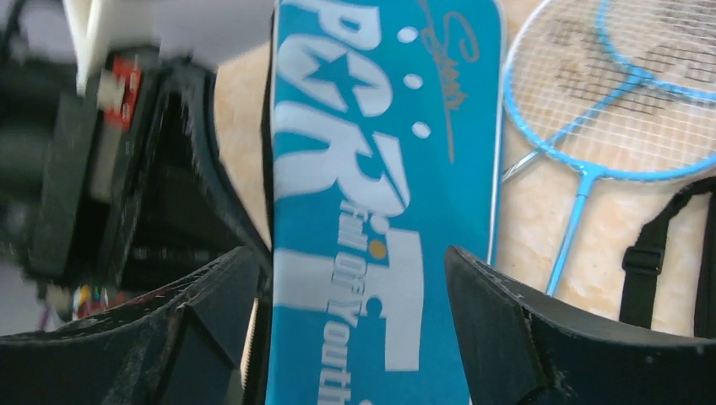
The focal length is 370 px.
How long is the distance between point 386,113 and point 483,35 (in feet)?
0.532

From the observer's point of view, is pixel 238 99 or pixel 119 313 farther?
pixel 238 99

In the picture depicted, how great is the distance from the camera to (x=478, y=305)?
0.360 ft

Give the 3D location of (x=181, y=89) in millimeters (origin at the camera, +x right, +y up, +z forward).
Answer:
(-66, 43, 135)

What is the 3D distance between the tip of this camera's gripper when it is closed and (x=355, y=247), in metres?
0.064

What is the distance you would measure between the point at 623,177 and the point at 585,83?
112 mm

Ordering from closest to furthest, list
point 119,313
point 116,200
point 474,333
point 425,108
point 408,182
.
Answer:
point 119,313 → point 474,333 → point 116,200 → point 408,182 → point 425,108

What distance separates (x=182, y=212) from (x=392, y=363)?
5.24 inches

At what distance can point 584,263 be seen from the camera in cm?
27.9

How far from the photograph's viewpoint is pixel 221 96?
1.526 feet

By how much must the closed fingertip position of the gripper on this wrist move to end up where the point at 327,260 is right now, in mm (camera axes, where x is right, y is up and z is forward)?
(-13, -10, 51)

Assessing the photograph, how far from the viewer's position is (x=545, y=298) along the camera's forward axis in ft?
0.305

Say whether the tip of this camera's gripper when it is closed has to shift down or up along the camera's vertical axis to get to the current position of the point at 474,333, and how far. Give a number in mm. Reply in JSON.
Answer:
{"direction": "down", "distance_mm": 20}

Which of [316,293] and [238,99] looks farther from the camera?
[238,99]

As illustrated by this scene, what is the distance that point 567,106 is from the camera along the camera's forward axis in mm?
340

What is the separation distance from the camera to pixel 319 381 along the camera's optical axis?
0.582ft

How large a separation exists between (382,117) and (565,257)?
17.5 cm

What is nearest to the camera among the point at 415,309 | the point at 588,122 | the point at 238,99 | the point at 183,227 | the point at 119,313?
the point at 119,313

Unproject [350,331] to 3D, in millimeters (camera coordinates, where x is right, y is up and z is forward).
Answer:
(-4, -67, 193)

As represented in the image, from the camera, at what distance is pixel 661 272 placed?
0.864 feet

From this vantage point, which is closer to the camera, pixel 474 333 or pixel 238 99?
pixel 474 333

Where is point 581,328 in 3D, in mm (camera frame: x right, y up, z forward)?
(44, -24, 71)

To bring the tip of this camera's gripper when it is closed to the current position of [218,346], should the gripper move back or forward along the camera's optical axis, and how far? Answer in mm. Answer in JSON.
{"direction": "back", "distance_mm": 41}

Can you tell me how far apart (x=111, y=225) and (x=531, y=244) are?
28.3 centimetres

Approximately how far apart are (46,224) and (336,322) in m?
0.129

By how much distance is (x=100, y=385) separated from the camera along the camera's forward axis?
59mm

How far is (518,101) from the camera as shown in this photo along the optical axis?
0.356 meters
